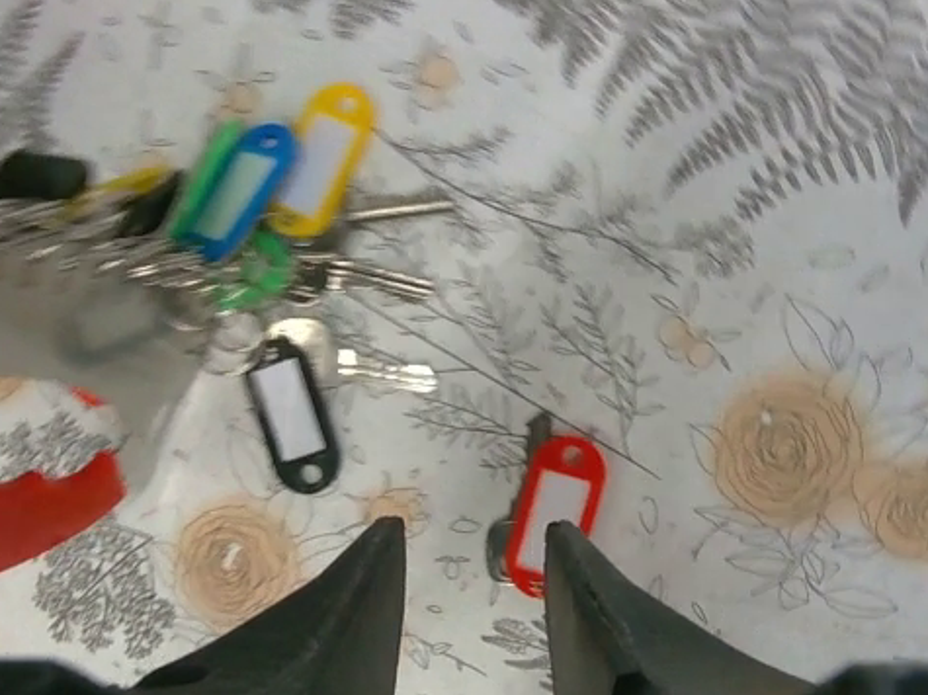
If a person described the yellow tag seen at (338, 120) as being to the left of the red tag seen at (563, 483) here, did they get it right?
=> Yes
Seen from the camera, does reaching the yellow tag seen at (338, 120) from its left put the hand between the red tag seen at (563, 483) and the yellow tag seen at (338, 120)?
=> No
